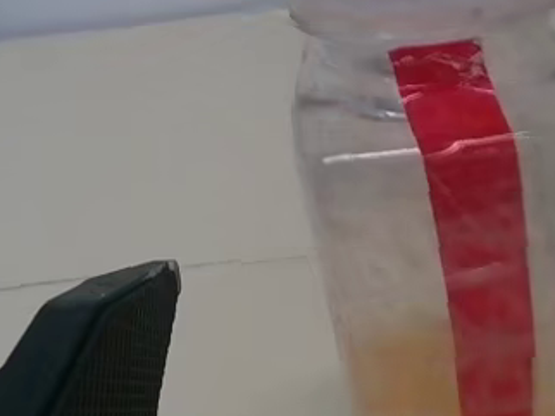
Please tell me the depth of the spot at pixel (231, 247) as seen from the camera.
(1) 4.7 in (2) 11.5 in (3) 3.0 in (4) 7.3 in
2
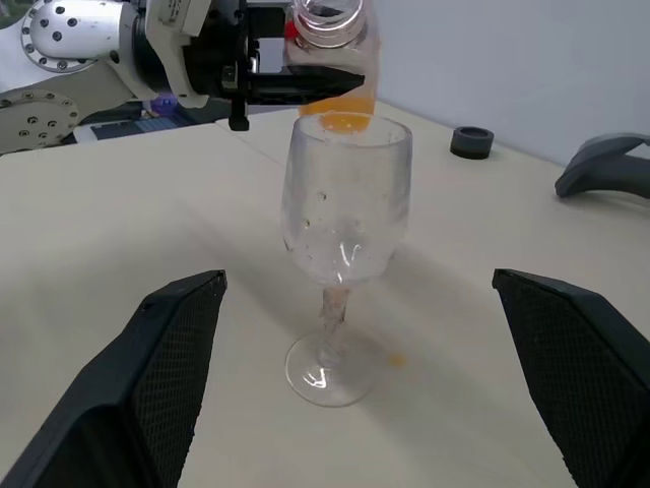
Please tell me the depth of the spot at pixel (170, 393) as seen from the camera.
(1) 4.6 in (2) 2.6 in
2
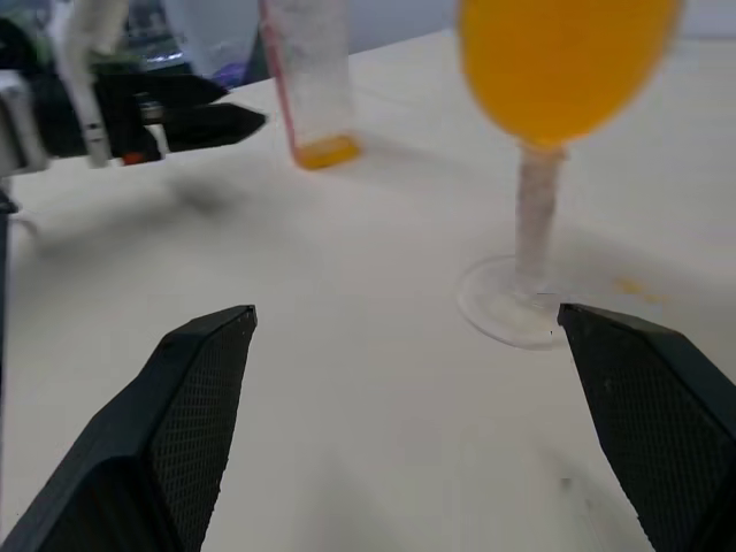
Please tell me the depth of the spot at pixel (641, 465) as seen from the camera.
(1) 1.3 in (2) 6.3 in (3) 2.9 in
3
